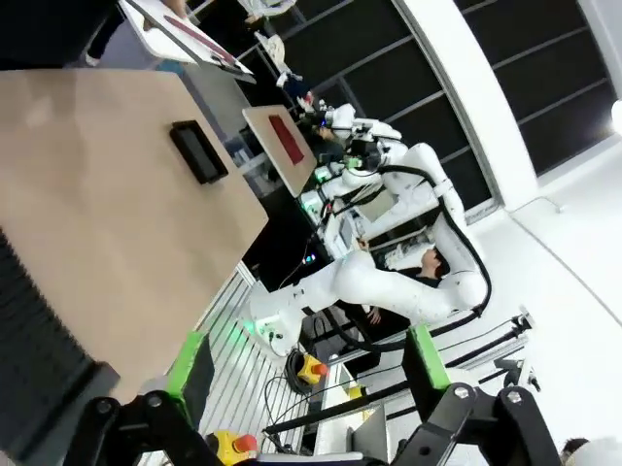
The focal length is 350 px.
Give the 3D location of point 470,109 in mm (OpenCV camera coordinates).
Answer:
(2101, -1694, 4084)

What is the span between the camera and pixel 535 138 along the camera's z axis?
13.680 ft

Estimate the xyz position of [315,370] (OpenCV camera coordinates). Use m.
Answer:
(0.016, 0.435, 1.105)

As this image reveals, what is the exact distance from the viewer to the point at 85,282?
0.434 metres

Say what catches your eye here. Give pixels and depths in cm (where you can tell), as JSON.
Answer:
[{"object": "tray", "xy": [199, 151], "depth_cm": 90.6}, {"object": "clipboard", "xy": [185, 34]}, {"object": "rack", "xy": [29, 330], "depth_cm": 30.1}]

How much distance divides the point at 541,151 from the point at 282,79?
3.757 metres

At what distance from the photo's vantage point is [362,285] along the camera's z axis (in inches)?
35.85

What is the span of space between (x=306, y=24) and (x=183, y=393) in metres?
4.941

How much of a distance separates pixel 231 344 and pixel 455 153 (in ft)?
14.899

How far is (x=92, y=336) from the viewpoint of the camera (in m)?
0.406

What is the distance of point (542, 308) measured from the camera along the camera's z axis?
2687mm

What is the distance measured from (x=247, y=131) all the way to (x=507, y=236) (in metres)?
3.446

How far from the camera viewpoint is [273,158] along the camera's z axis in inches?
76.29

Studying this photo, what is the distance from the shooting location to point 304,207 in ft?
6.864

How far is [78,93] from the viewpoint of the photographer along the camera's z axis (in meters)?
0.560

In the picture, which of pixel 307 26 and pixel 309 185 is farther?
pixel 307 26

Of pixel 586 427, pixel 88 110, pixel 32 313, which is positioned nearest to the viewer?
pixel 32 313

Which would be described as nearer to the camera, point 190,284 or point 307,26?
point 190,284
